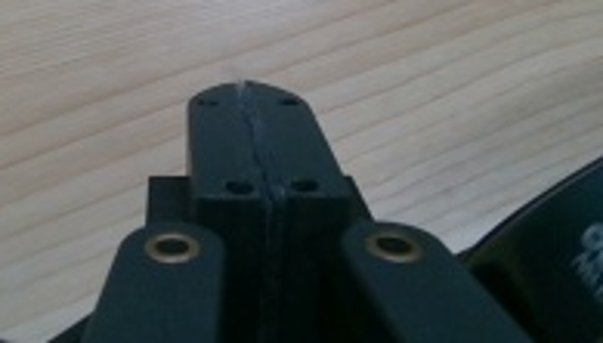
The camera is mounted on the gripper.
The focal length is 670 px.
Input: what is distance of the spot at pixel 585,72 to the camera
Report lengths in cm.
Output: around 22.8 centimeters
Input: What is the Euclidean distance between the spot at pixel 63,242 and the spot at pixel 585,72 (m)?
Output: around 0.168 meters
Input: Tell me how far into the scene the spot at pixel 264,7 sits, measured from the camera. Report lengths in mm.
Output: around 220 millimeters
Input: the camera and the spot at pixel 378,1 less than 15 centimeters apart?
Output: nope
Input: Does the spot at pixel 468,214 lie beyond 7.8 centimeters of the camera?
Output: yep
